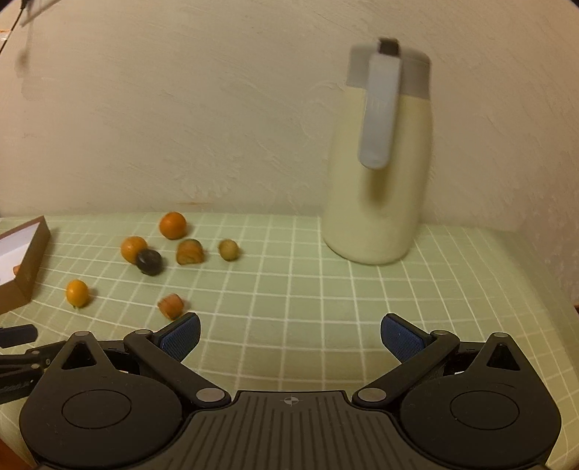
In this photo, of the point at x=110, y=188 and the point at x=342, y=193, the more distant one is the point at x=110, y=188.
Weighing the point at x=280, y=200 against the point at x=508, y=366 for camera distance, the nearer is the point at x=508, y=366.
In this image, the depth of the point at x=463, y=61 is roughly 30.5 cm.
From the viewpoint of this photo, the point at x=385, y=48 is 21.9 cm away.
The point at x=233, y=68 lies at roughly 35.1 cm from the camera.
Between the point at x=233, y=68 and the point at x=385, y=48, the distance is 22.9 cm.
